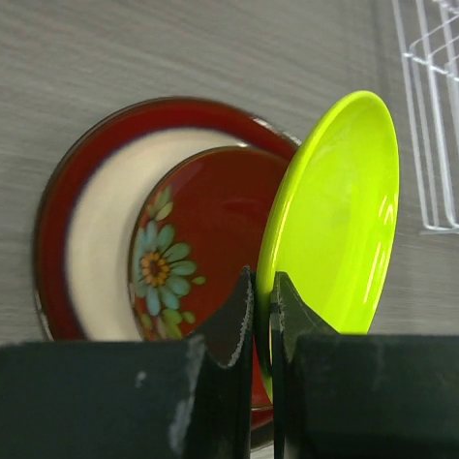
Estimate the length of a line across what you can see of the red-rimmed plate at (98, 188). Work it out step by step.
Real span: about 16.0 cm
Opposite edges: (41, 320), (222, 103)
Span in pixels = sqrt((222 - 41)^2 + (320 - 103)^2) = 283 px
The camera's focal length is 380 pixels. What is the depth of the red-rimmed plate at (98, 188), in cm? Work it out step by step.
Depth = focal length * real span / span in pixels = 380 * 16.0 / 283 = 21.5 cm
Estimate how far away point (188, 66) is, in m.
0.29
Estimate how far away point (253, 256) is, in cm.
24.4
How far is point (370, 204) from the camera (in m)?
0.23
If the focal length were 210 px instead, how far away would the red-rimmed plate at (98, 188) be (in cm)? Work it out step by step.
Depth = focal length * real span / span in pixels = 210 * 16.0 / 283 = 11.9 cm
